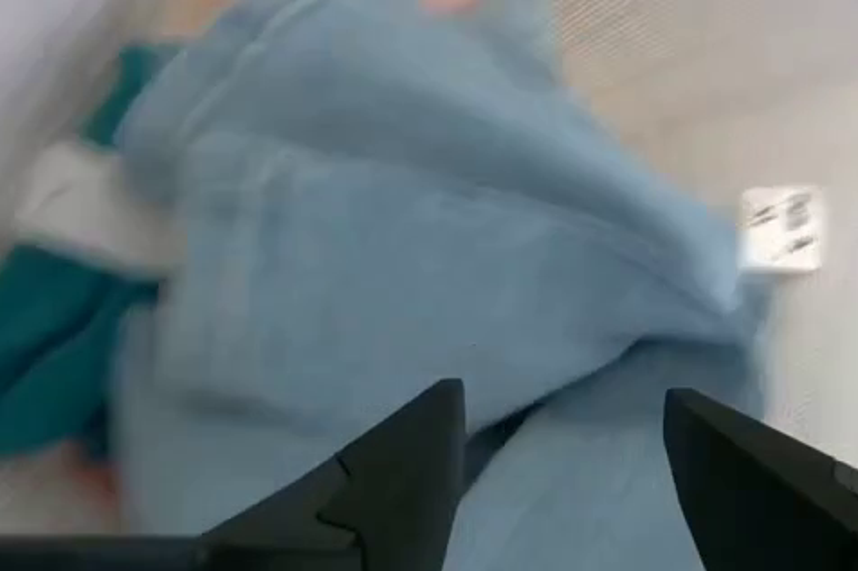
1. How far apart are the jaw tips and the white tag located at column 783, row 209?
0.28 meters from the fingertips.
